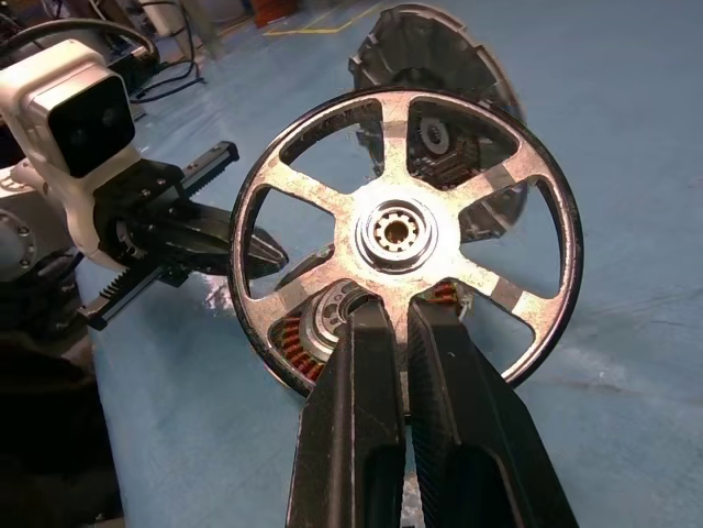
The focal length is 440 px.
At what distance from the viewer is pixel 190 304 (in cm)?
29.0

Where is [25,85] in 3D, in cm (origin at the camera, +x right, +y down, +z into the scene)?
(-12.7, -7.1, 17.3)

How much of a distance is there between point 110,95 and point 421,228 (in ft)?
0.546

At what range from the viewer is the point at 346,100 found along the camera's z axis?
10.2 centimetres

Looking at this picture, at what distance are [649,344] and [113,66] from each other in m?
0.263

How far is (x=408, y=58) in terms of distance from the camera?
131 millimetres

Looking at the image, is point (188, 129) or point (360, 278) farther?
point (188, 129)

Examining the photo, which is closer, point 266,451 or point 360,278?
point 360,278

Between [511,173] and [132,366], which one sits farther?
[132,366]

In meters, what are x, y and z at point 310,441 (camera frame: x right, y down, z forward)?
(-0.005, 0.025, 0.062)

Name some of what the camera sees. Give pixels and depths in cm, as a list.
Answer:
- spoked rotor [404,235]: 10.0 cm

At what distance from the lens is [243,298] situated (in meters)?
0.100

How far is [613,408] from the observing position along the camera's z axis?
6.35 inches

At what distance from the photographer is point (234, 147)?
25.7cm

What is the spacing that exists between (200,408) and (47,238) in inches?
5.78

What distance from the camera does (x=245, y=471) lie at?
193 mm

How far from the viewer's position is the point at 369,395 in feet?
0.216

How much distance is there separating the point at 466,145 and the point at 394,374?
3.09 inches
